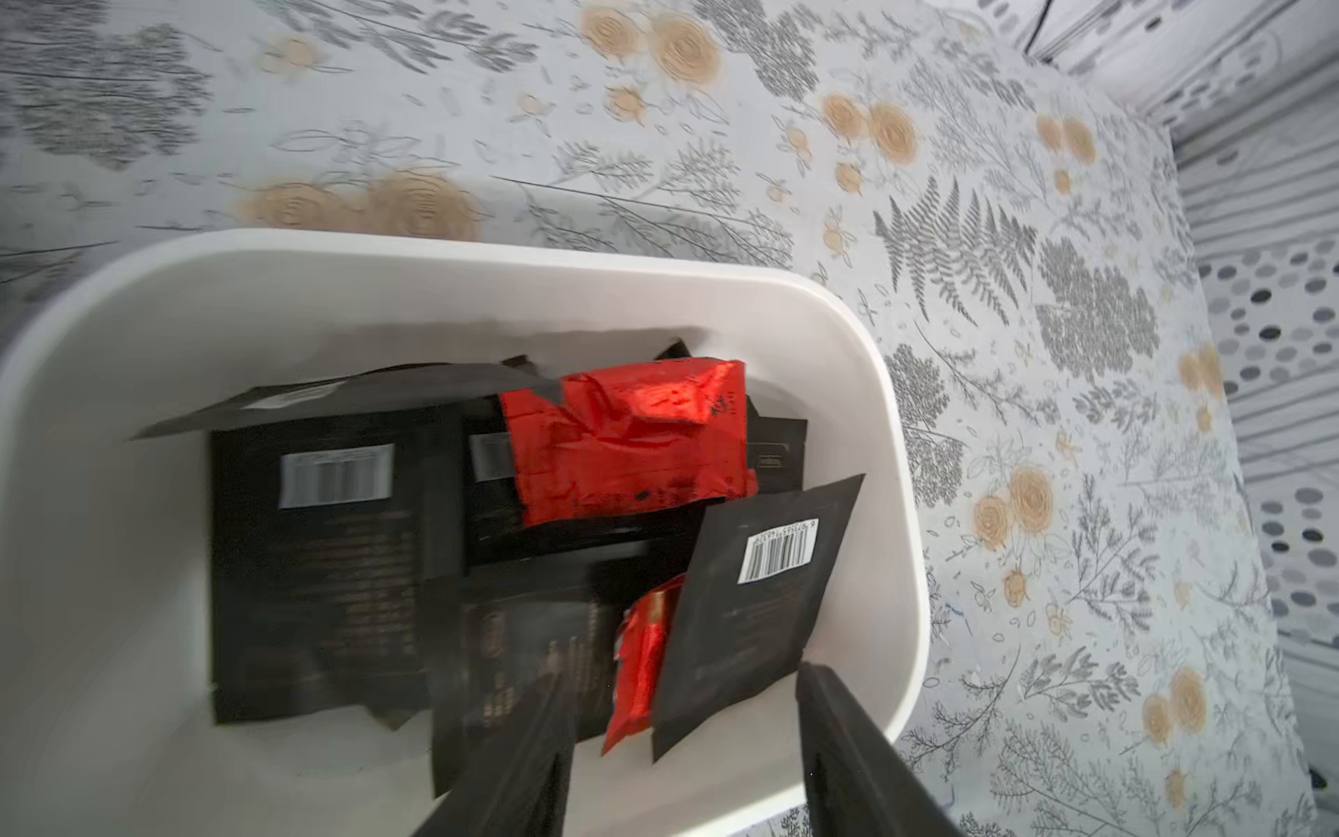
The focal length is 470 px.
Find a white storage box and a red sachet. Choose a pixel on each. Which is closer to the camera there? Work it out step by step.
White storage box: pixel (211, 315), depth ≈ 12.2 cm
Red sachet: pixel (644, 440), depth ≈ 15.8 cm
Compare the depths: 12.2 < 15.8
Closer to the camera: white storage box
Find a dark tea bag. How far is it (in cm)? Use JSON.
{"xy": [769, 538], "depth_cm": 14.9}
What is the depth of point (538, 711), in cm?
7.8
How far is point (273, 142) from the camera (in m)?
0.177
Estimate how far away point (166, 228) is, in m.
0.161
